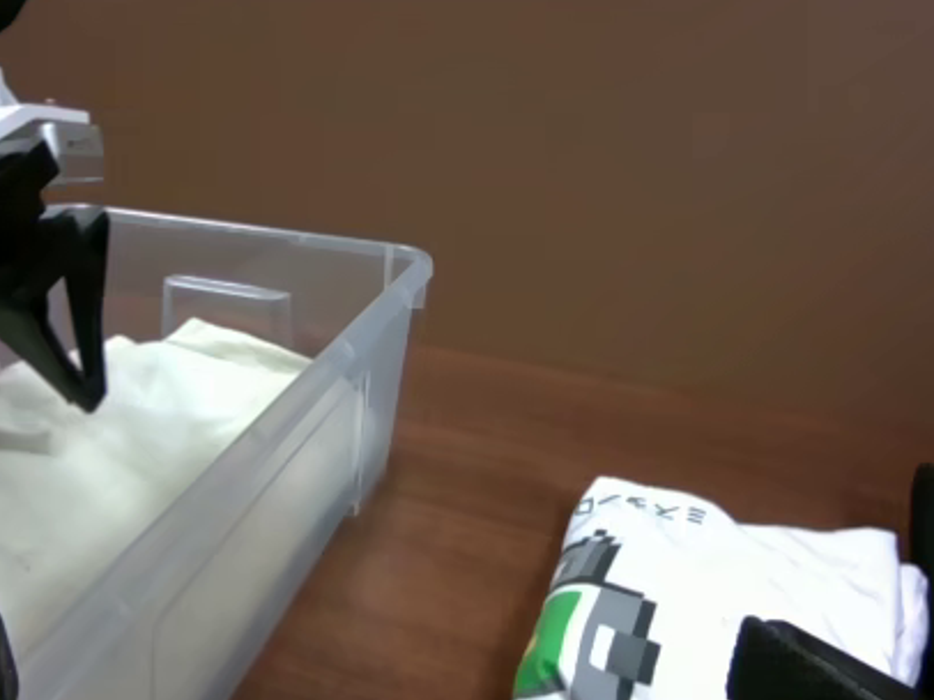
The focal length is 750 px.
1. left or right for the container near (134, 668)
Left
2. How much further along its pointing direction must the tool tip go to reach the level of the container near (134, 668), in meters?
0.09 m
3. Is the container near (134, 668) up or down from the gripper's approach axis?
Down
